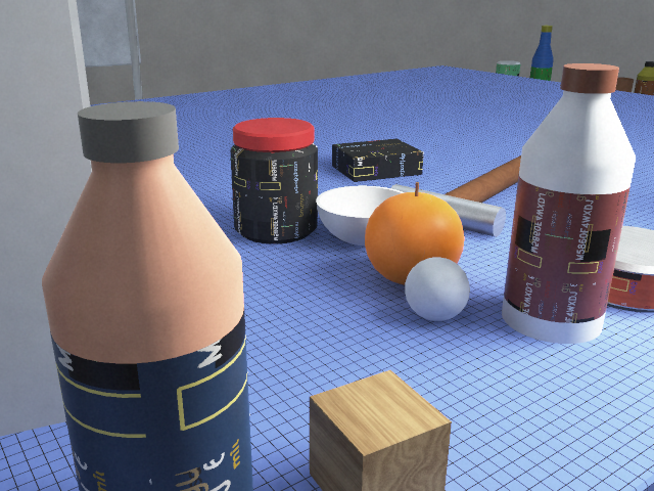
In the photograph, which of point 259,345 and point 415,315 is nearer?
point 259,345

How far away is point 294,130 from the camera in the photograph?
0.54m

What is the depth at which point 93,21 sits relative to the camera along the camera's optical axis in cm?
215.5

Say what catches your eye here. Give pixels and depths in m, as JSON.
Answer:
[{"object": "jar", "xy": [274, 179], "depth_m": 0.535}, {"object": "ball", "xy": [437, 288], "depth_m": 0.417}, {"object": "box", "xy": [377, 160], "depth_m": 0.732}, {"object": "can", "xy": [653, 272], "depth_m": 0.440}]

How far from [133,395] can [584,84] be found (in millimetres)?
301

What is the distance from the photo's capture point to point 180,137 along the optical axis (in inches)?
36.60

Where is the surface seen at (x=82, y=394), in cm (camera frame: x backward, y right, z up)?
(-20.9, -8.0, -4.8)

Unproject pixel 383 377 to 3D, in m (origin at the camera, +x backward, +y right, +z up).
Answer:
(-0.302, 0.026, -0.061)

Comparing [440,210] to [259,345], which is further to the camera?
[440,210]

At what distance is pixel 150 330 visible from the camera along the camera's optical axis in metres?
0.20

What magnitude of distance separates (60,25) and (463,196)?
1.393 feet

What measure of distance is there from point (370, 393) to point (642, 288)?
25.0cm

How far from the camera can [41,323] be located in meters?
0.31

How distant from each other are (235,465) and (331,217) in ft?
1.05

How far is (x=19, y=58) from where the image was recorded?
269 mm

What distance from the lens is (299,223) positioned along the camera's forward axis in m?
0.56

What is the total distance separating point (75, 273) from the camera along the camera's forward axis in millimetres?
197
